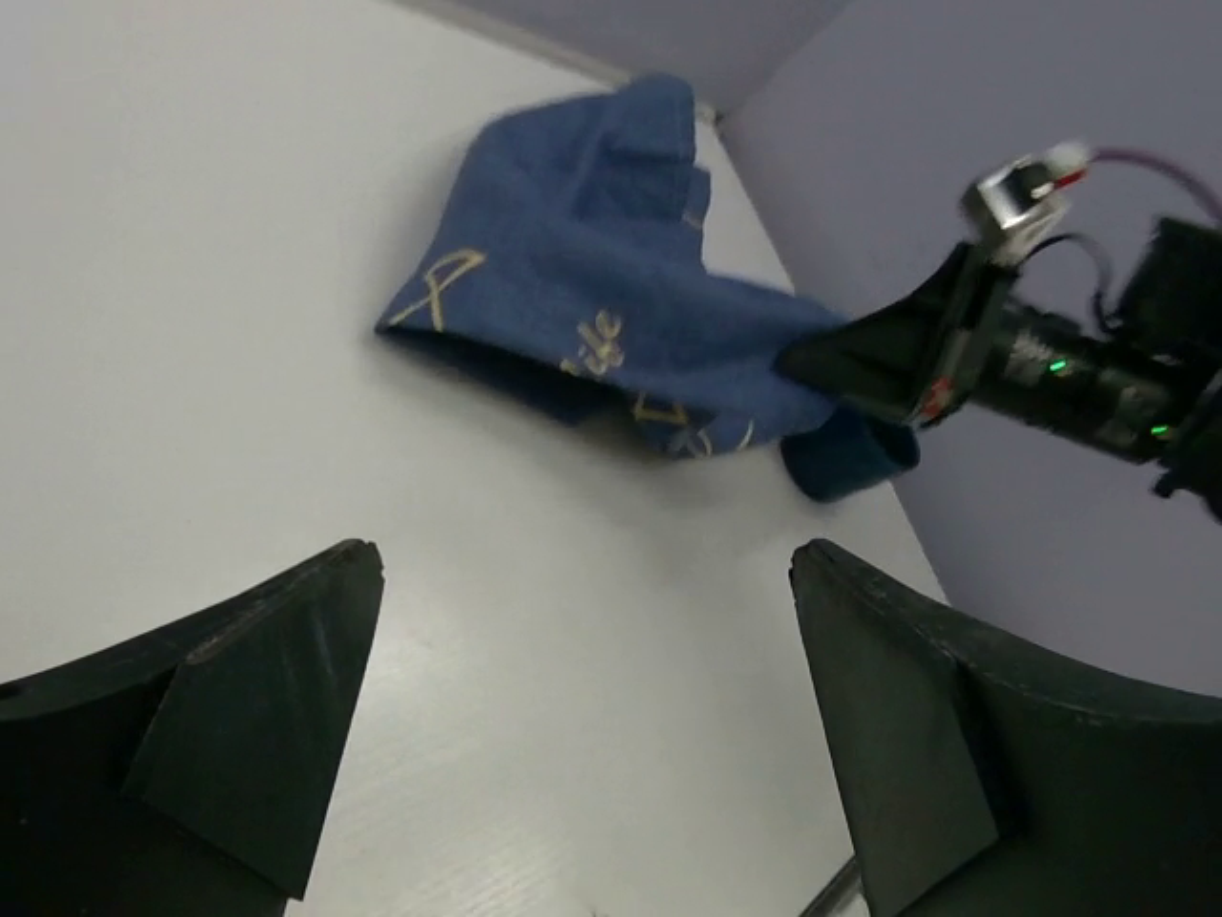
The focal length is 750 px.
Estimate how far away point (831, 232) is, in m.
0.860
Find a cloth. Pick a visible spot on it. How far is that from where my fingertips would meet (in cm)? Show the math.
Where the fingertips would meet: pixel (586, 551), depth ~ 14.9 cm
Cloth: pixel (562, 285), depth ~ 44.1 cm
Ahead = object depth - fingertip depth = 44.1 - 14.9 = 29.2 cm
Right of the fingertips ~ -2.6 cm
Down from the fingertips ~ -12.5 cm
Straight-line distance = sqrt(ahead**2 + right**2 + down**2) = sqrt(29.2**2 + (-2.6)**2 + (-12.5)**2) = 31.9 cm
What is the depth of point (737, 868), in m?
0.430
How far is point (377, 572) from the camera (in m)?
0.152
